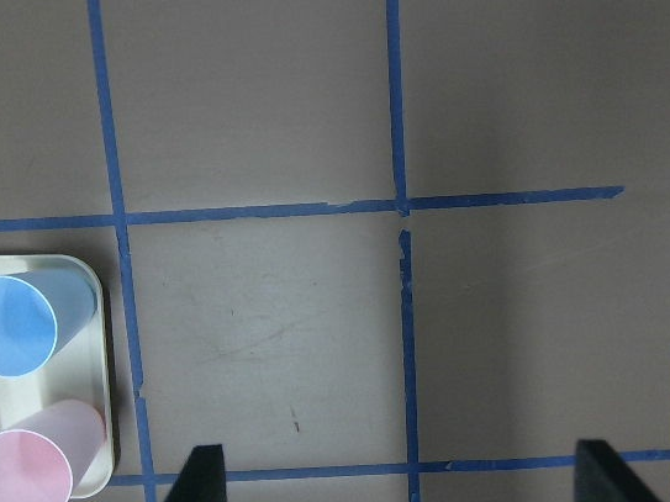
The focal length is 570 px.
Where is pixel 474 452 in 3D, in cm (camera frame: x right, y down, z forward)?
(12.6, 18.2, 51.5)

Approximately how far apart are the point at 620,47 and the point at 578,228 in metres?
0.15

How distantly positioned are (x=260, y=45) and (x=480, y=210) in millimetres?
227

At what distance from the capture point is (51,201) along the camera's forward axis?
19.49 inches

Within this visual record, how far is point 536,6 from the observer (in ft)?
1.49

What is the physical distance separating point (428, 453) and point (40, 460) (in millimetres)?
333

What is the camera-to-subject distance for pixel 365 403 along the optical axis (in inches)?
20.17

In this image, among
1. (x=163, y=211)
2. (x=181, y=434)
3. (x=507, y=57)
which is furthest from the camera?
(x=181, y=434)

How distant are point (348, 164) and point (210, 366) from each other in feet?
0.71

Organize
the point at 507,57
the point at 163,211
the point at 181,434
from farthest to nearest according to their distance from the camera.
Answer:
the point at 181,434, the point at 163,211, the point at 507,57

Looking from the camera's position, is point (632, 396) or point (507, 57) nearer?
point (507, 57)

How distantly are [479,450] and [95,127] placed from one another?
437mm

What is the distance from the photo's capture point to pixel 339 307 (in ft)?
1.64

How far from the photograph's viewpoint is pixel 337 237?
1.607ft

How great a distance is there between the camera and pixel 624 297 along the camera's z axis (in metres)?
0.49

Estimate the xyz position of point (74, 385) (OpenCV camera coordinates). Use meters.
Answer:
(-0.232, 0.120, 0.518)

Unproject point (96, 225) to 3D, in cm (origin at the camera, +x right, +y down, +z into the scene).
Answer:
(-20.4, -2.2, 49.7)

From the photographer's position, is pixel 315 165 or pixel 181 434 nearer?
pixel 315 165

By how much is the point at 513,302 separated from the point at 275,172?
9.19 inches

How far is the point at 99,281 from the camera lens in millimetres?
499

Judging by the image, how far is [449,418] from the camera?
0.51m

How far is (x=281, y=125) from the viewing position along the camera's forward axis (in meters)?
0.48

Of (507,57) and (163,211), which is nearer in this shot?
(507,57)
